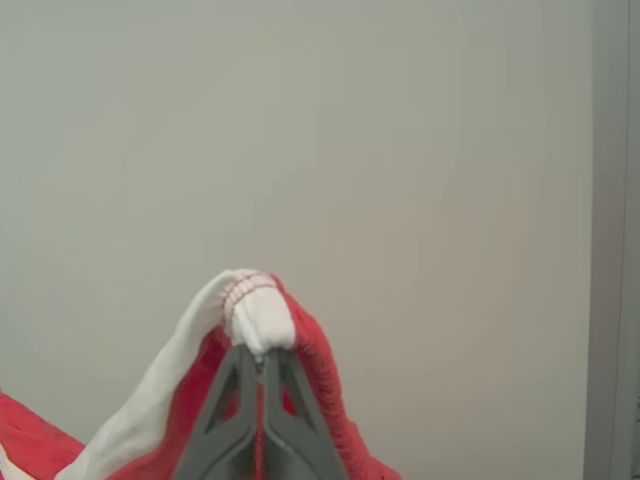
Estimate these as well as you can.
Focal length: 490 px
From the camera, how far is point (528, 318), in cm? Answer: ~38.4cm.
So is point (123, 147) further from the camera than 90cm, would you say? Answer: No.
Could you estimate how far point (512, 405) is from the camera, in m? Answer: ~0.408m.
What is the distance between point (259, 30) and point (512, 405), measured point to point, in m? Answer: ~0.367m.
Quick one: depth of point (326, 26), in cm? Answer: ~38.8cm.
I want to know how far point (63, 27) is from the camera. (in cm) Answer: ~49.4cm.
